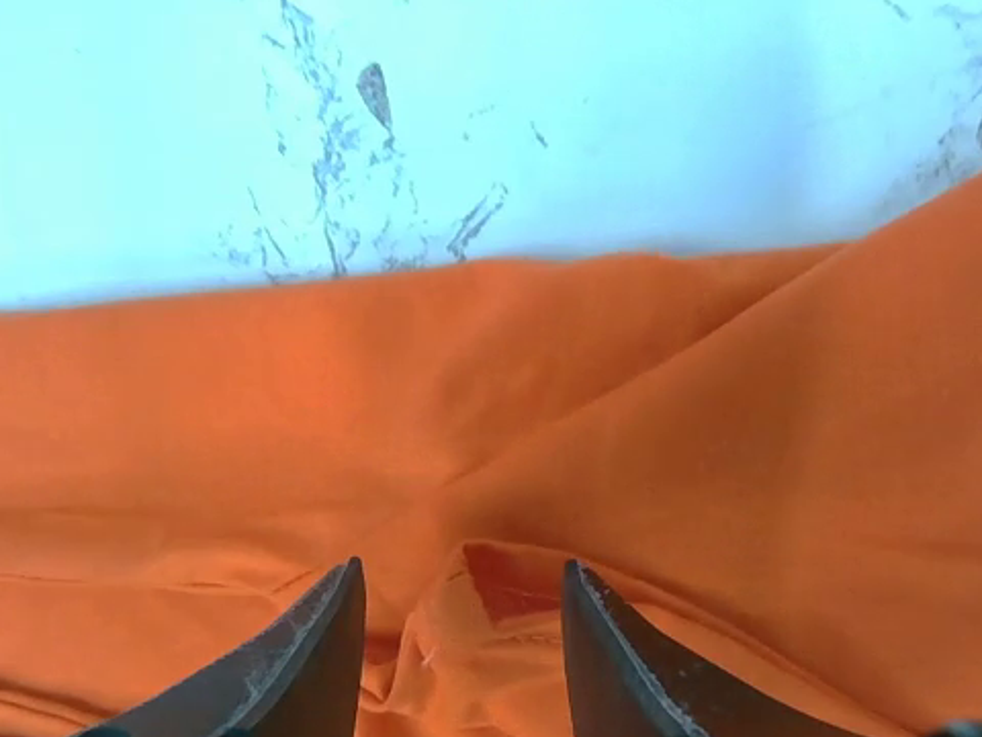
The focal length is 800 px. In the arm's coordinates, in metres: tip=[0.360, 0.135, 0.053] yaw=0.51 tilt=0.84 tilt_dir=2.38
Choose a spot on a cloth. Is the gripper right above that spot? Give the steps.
Cloth: at (485, 619)
Where the gripper would land: (488, 569)
Offset right in the picture: about 0.002 m
Offset up in the picture: about -0.009 m
Picture right, in the arm's axes = (cos(yaw), sin(yaw)) = (cos(0.51), sin(0.51)) = (0.873, 0.488)
Picture up, in the arm's axes = (-sin(yaw), cos(yaw)) = (-0.488, 0.873)
Move = offset right * picture right + offset up * picture up = 0.002 * (0.873, 0.488) + (-0.009) * (-0.488, 0.873) = (0.006, -0.007) m
New position = tip + move = (0.360, 0.135) + (0.006, -0.007) = (0.366, 0.128) m
Length of the move = sqrt(0.006^2 + (-0.007)^2) = 0.009 m
Lined up (within 0.02 m)? 0.009 < 0.02, so yes
